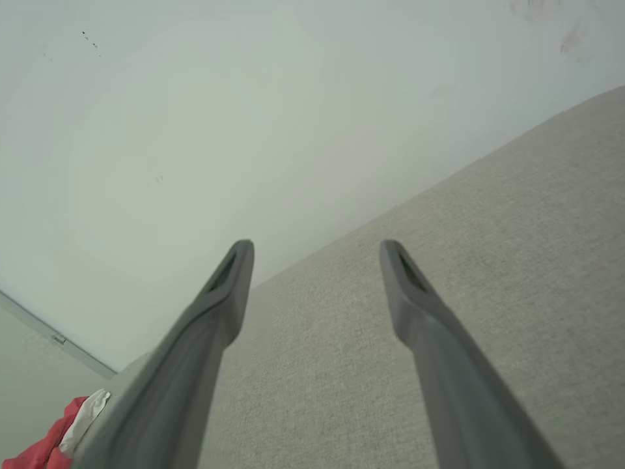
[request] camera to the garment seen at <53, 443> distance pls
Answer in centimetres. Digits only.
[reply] 48.4
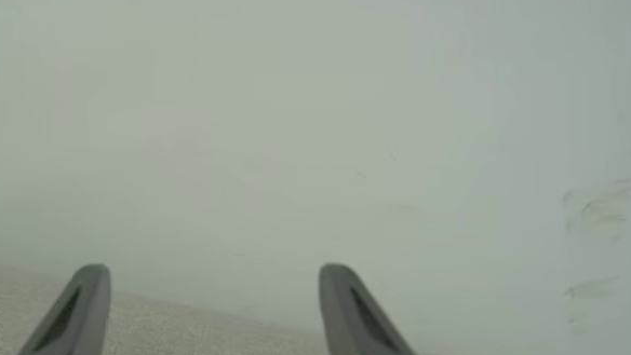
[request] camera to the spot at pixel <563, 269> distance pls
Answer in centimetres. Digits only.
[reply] 60.5
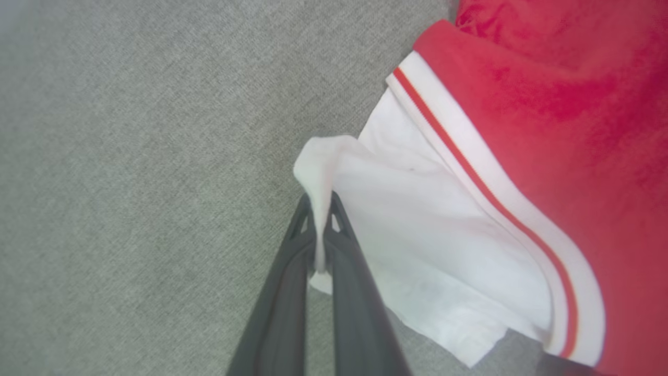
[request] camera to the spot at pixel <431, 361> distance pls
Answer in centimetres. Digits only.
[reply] 12.6
